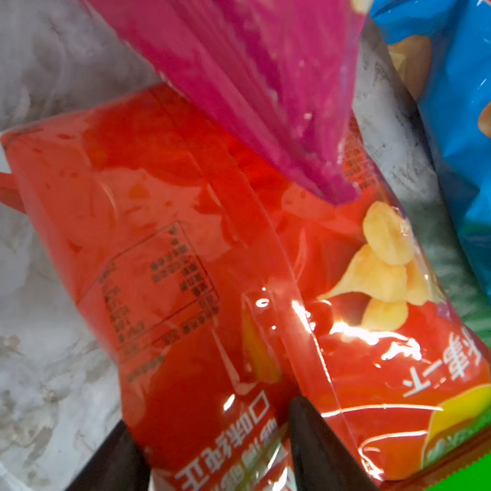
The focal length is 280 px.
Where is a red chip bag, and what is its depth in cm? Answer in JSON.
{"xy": [249, 293], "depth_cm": 7.8}
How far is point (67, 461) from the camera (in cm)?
14.1
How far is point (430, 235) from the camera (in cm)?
18.6
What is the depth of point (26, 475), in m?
0.14
